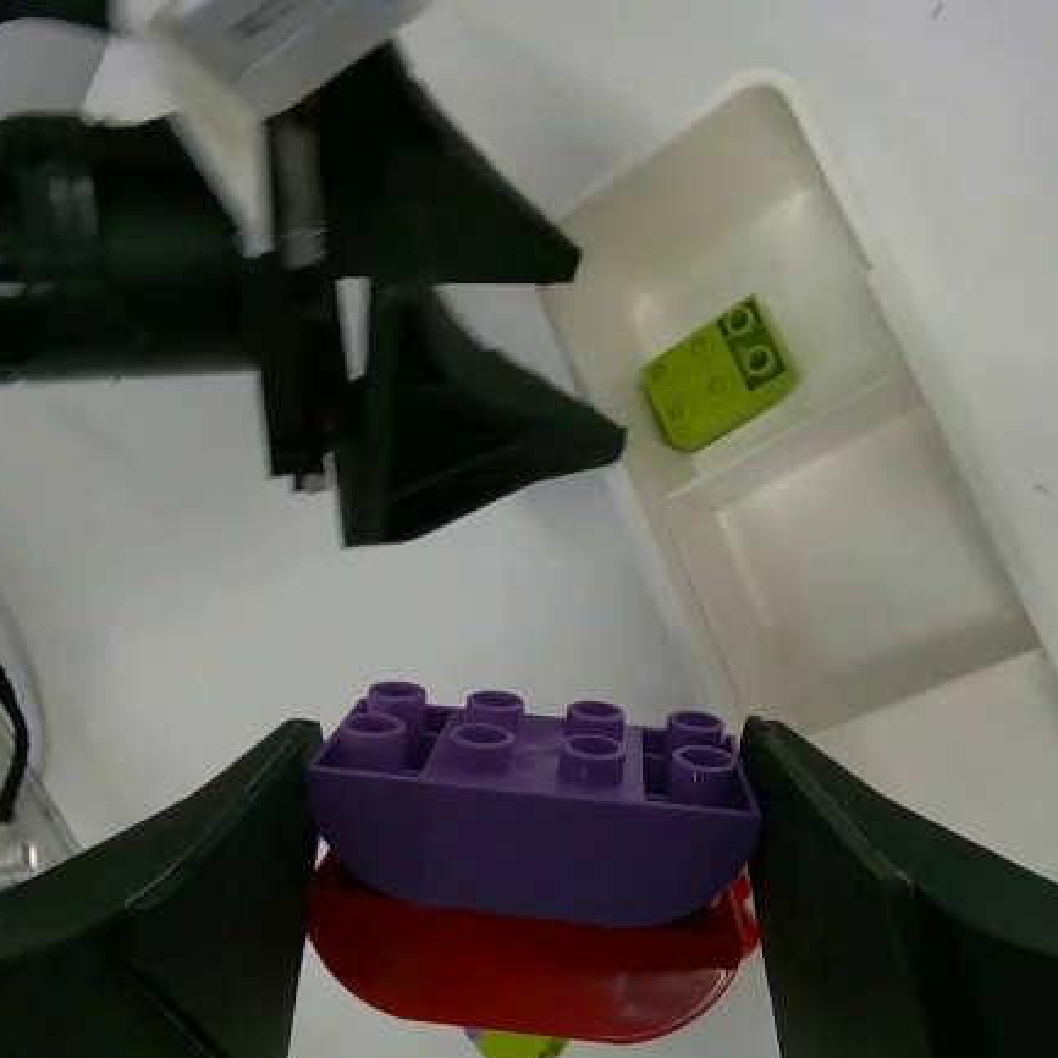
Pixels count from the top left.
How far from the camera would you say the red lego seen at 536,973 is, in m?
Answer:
0.135 m
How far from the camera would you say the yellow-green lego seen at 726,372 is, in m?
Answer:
0.323 m
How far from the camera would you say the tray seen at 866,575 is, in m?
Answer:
0.313 m
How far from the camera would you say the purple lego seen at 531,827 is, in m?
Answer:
0.128 m
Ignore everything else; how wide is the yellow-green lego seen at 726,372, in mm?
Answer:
49 mm
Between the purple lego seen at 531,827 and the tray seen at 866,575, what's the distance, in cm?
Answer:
21.6 cm
